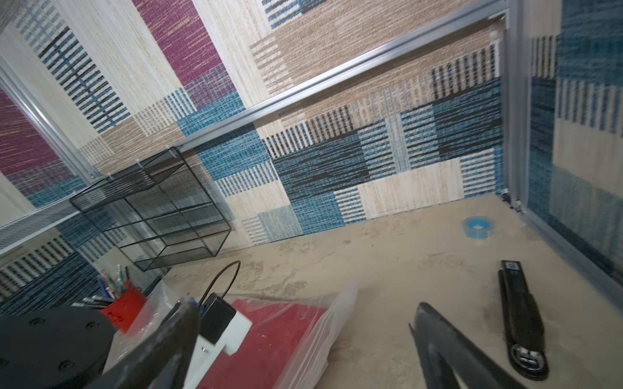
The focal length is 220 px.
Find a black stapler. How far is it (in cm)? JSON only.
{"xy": [522, 320], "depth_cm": 27.1}
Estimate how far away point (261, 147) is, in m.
0.63
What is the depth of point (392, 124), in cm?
54.3
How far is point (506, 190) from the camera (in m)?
0.56
